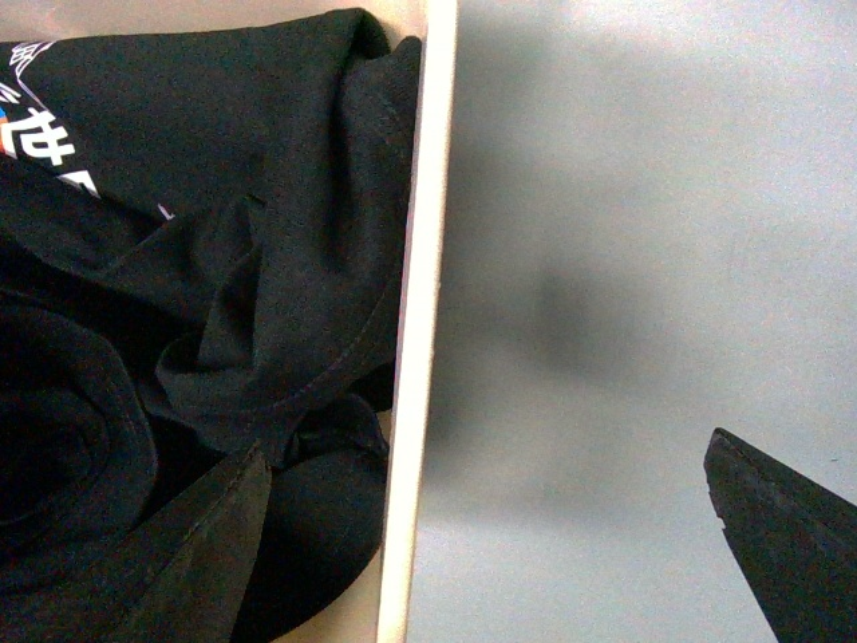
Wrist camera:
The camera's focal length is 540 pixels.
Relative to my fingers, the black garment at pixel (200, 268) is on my left.
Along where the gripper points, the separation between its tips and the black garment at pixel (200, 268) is 137 mm.
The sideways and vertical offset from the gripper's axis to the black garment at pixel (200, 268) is 108 mm to the left and 24 mm down.
